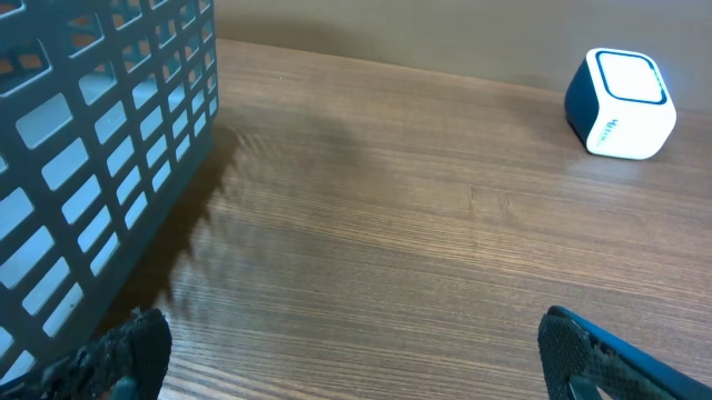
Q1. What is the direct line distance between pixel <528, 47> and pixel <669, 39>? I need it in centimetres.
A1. 18.2

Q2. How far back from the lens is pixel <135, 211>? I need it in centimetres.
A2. 24.1

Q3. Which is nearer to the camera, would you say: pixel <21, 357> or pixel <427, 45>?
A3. pixel <21, 357>

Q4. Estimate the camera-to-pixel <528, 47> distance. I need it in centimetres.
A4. 53.3

